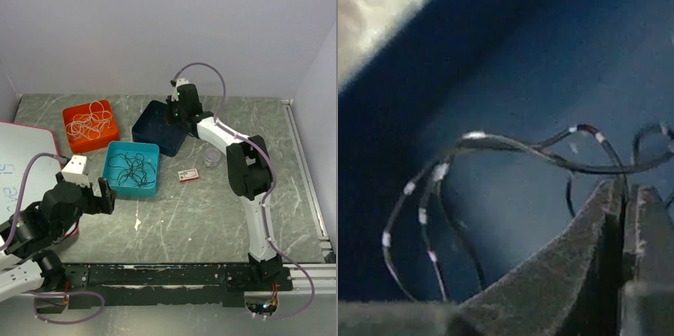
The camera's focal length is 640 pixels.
Does pixel x=551, y=251 appear closer to the camera than pixel x=595, y=81 in this picture? (yes/no) yes
Let me check the distance from pixel x=595, y=81 to pixel x=601, y=229. 13.1 centimeters
Looking at this photo, what's the depth of pixel x=622, y=81? 23.0 centimeters
I'm wondering how far pixel x=567, y=185 is from pixel x=551, y=251. 13.5 centimeters
is pixel x=601, y=229 nearer to camera compared to pixel x=433, y=110
(yes/no) yes
distance camera pixel x=567, y=185 23.8 centimeters
